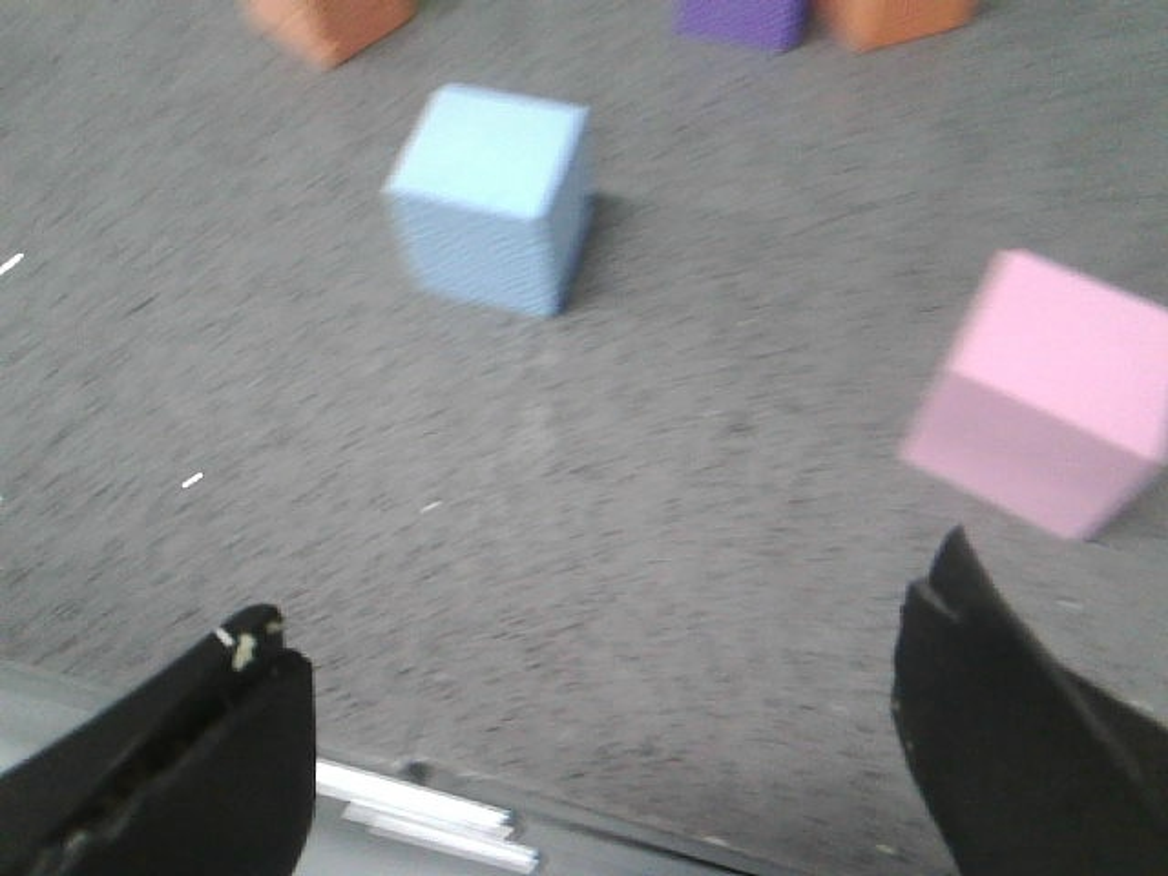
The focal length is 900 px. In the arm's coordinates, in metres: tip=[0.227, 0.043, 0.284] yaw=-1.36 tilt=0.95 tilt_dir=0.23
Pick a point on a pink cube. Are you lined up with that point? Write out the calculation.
Pink cube: at (1044, 411)
Where the gripper would land, going straight down: (619, 865)
Gap right in the image ≈ 0.133 m
Gap up in the image ≈ 0.115 m
Image right, in the arm's axes = (cos(yaw), sin(yaw)) = (cos(-1.36), sin(-1.36)) = (0.209, -0.978)
Image up, in the arm's axes = (-sin(yaw), cos(yaw)) = (0.978, 0.209)
Move = gap right · image right + gap up · image up = 0.133 · (0.209, -0.978) + 0.115 · (0.978, 0.209) = (0.140, -0.106) m
Goal = tip + move = (0.227, 0.043) + (0.140, -0.106) = (0.367, -0.063) m
Length of the move = √(0.140² + (-0.106)²) = 0.176 m
Lined up (within 0.02 m)? 0.176 ≥ 0.02, so no
